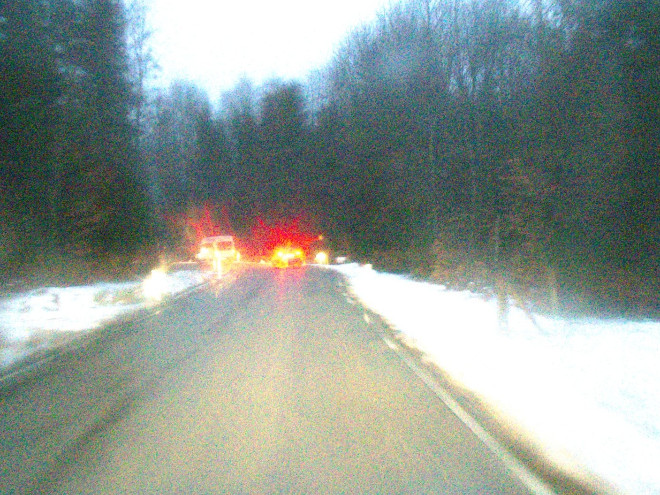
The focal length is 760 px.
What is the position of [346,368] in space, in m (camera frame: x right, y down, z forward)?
(0.22, 1.49, 9.82)

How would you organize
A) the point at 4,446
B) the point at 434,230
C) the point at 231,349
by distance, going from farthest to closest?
the point at 434,230
the point at 231,349
the point at 4,446

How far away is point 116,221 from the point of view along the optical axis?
40581 mm

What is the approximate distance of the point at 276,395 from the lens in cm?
771

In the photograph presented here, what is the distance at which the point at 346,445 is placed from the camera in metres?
6.10

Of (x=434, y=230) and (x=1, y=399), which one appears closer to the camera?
(x=1, y=399)

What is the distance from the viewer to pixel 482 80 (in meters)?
28.1

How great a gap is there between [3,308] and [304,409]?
1583 centimetres

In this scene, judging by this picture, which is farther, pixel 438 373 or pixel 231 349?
pixel 231 349

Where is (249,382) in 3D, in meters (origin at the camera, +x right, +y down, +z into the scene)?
(-0.91, 1.45, 8.50)

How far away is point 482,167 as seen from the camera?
3350 cm

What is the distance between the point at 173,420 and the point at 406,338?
7.44 metres

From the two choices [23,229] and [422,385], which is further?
[23,229]

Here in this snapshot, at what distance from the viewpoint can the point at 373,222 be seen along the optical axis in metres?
60.5

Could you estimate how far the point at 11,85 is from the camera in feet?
101

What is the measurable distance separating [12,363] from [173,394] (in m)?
4.72

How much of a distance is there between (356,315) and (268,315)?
2031 millimetres

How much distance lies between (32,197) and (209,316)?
15.4 m

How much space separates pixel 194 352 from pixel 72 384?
9.00 feet

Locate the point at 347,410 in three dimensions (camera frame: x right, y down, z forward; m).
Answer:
(0.17, 1.47, 7.15)

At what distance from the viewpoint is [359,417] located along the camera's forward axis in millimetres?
6812

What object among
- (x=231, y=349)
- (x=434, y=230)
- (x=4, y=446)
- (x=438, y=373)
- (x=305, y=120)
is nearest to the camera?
(x=4, y=446)

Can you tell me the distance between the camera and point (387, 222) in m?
60.2
